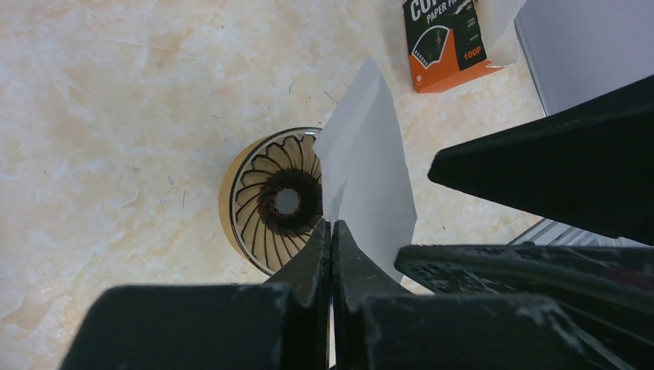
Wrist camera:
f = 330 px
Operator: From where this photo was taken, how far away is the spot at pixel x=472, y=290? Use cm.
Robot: approx. 8.9 cm
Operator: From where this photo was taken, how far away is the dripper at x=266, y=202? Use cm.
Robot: approx. 28.0 cm
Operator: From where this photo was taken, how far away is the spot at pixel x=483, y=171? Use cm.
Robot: approx. 11.5 cm
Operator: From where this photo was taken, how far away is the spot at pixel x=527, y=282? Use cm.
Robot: approx. 7.4 cm
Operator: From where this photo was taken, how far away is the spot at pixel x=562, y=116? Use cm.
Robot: approx. 9.6 cm
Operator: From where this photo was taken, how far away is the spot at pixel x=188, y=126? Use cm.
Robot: approx. 39.0 cm
